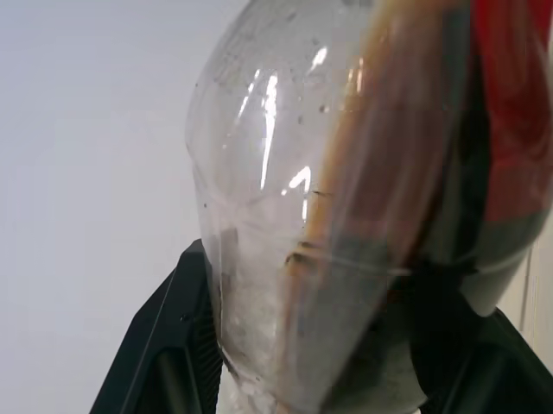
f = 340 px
Operator: Is pixel (218,354) less than 1.9 inches from the camera? Reply YES or NO.
Robot: NO
Operator: Guess how far pixel (197,289) is from the lens. No need to be exact. Write numbers in words.
Robot: Three inches
Operator: What is the distance between the camera and pixel (142,316)? No need to be exact. Write numbers in words.
Robot: Three inches
